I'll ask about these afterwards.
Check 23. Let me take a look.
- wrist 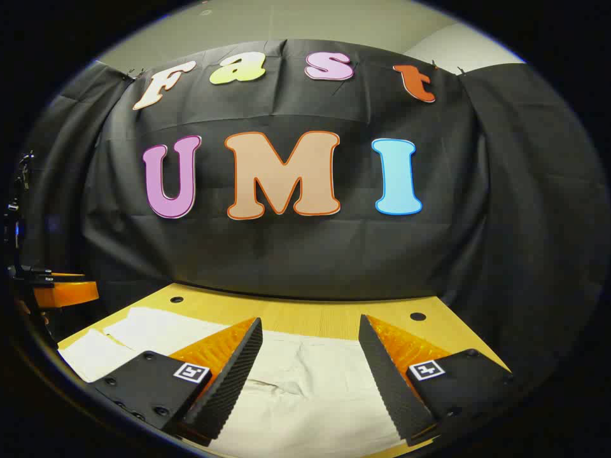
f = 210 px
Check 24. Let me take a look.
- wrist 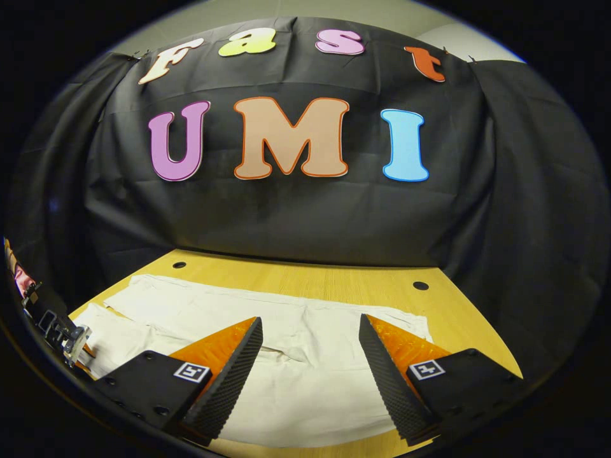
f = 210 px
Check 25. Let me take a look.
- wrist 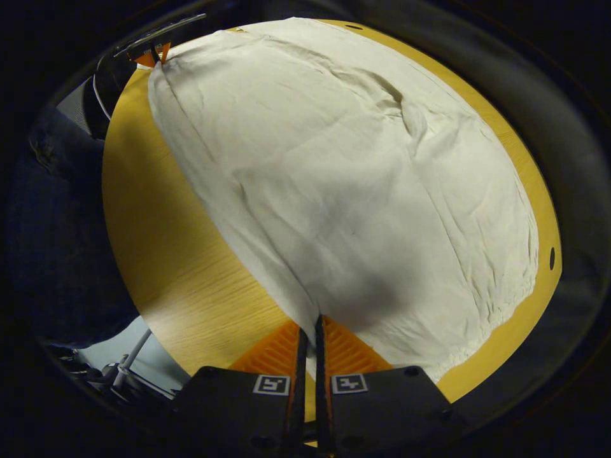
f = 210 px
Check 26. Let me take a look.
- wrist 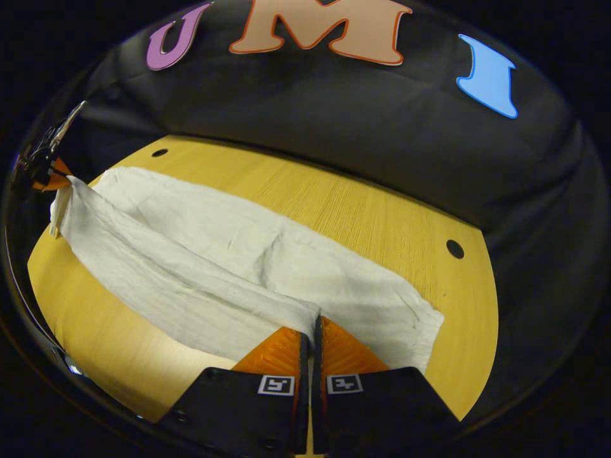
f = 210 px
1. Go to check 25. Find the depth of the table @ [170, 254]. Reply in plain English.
Depth: 14.3cm.
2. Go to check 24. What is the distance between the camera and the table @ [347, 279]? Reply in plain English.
Roughly 59.4cm from the viewpoint.
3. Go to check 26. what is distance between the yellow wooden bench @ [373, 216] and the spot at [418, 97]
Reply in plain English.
~29.4cm
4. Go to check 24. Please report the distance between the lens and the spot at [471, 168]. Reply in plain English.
About 53.7cm.
